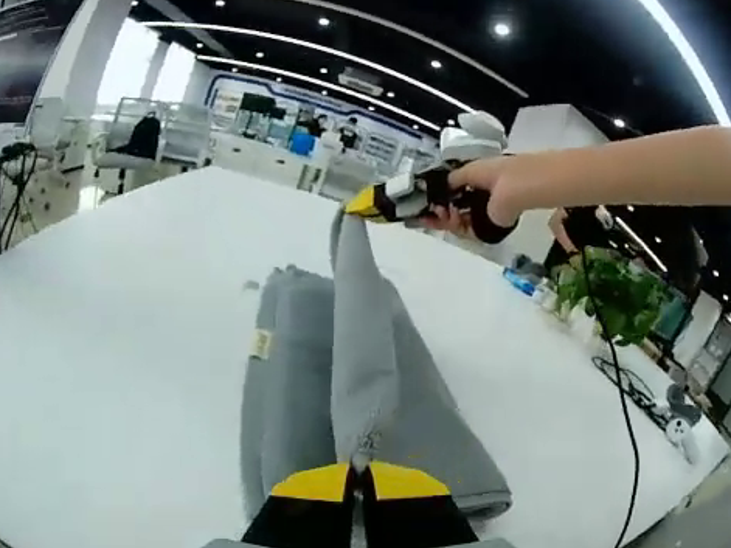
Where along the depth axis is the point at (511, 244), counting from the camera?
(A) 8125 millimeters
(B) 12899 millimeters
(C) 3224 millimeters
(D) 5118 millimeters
(C) 3224 millimeters
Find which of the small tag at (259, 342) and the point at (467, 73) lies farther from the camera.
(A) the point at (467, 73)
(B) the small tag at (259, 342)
(A) the point at (467, 73)
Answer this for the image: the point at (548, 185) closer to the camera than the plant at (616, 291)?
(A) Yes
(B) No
(A) Yes
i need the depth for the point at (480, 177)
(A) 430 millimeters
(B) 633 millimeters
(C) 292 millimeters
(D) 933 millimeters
(C) 292 millimeters
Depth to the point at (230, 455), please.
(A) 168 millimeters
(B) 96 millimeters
(A) 168 millimeters
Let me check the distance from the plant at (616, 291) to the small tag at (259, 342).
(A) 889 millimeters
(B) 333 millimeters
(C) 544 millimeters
(A) 889 millimeters
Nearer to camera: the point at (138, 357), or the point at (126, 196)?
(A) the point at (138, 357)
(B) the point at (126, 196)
(A) the point at (138, 357)
